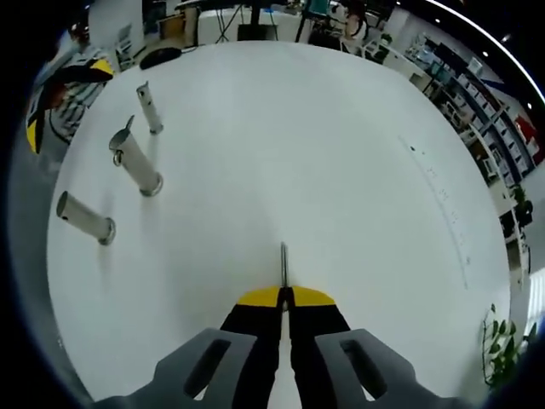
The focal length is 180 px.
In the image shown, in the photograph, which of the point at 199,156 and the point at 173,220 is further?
the point at 199,156

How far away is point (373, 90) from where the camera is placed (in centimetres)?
31.3

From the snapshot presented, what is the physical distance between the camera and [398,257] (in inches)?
5.91

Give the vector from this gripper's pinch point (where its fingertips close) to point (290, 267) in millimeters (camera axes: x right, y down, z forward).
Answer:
(3, -17, 5)

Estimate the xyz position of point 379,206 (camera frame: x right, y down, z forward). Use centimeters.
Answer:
(10.3, -0.1, 17.0)

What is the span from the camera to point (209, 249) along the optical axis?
125mm

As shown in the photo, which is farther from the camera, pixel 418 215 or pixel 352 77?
pixel 352 77

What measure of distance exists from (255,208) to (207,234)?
4.4cm

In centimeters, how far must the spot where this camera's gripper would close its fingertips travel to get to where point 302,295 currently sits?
3.1

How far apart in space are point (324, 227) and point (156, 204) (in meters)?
0.147

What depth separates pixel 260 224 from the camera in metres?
0.140

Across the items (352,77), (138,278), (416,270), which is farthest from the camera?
(352,77)

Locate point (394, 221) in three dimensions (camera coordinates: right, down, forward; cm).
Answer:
(12.2, 1.5, 16.7)

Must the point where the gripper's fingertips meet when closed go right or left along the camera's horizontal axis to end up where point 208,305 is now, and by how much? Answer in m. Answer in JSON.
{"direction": "left", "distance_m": 0.056}

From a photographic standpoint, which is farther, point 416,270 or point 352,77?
point 352,77

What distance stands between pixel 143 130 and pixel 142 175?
0.354 feet

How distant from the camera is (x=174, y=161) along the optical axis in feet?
0.491

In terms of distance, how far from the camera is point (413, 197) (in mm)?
190

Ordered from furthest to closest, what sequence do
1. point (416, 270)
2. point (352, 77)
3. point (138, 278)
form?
point (352, 77) > point (416, 270) > point (138, 278)

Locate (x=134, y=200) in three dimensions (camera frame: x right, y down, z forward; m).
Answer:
(-0.136, -0.007, 0.126)

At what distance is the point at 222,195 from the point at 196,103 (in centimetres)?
14.9

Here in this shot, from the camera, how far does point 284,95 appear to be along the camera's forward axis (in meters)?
0.222

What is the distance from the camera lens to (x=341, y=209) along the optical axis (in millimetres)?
160

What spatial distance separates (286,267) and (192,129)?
172 millimetres

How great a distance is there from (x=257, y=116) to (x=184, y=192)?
0.122 metres

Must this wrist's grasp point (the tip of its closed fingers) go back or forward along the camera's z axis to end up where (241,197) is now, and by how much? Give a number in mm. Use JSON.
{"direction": "forward", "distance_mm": 22}

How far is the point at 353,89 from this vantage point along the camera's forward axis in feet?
0.940
